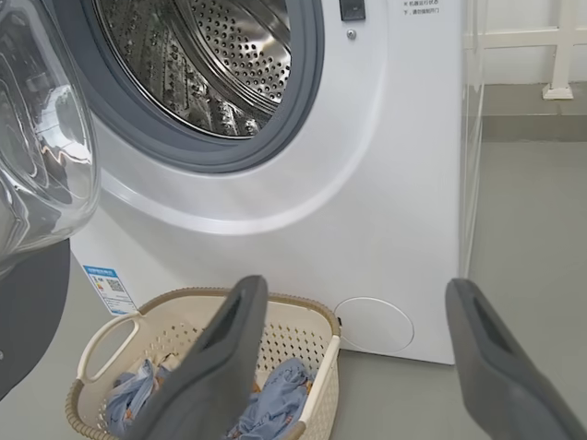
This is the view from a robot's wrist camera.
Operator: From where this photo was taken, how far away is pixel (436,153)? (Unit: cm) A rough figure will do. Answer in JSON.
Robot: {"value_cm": 40}
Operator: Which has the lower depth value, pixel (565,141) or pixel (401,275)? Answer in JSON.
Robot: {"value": "pixel (401,275)"}
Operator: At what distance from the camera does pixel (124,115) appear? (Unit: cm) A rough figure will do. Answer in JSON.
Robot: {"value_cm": 56}
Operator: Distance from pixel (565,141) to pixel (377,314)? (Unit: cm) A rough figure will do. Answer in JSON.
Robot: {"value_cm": 80}
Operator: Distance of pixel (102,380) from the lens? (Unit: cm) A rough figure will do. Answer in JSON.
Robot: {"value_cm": 55}
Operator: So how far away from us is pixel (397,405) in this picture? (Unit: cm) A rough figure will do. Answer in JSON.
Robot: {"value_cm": 56}
